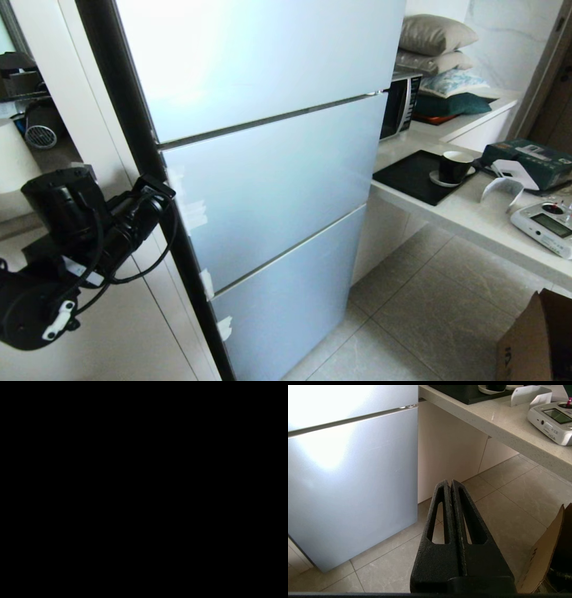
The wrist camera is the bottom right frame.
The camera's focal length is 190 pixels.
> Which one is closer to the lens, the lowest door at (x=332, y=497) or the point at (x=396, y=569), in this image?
the lowest door at (x=332, y=497)
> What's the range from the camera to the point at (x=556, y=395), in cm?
~66.9 cm
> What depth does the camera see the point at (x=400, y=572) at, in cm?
~107.0 cm
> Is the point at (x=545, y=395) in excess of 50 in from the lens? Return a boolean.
false
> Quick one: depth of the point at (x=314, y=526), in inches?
~31.8 in
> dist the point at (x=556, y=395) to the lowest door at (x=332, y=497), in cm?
~92.8 cm
